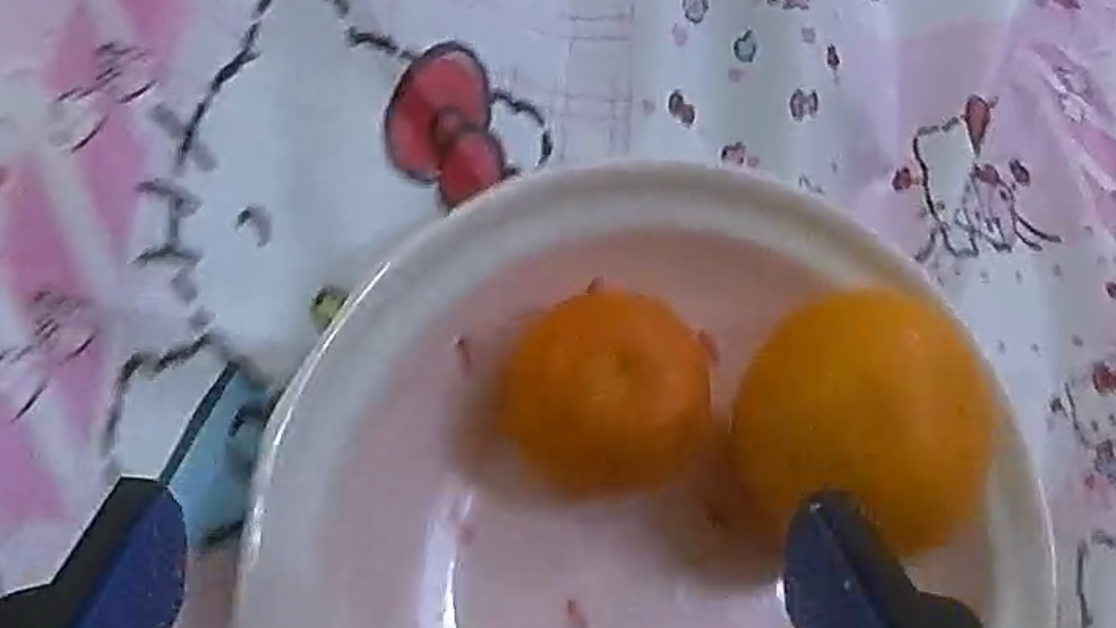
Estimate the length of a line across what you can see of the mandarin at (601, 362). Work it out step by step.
Physical span ≈ 4.5 cm
Endpoints: (601, 284), (601, 497)
Span in pixels = 497 − 284 = 213 px
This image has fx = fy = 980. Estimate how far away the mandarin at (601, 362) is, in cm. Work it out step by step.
Distance = focal length × physical span / span in pixels = 980 × 4.5 / 213 = 20.7 cm
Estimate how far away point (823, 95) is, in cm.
25.4
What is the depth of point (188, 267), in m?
0.197
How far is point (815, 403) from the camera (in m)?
0.195
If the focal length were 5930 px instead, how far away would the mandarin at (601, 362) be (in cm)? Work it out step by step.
Distance = focal length × physical span / span in pixels = 5930 × 4.5 / 213 = 125.3 cm
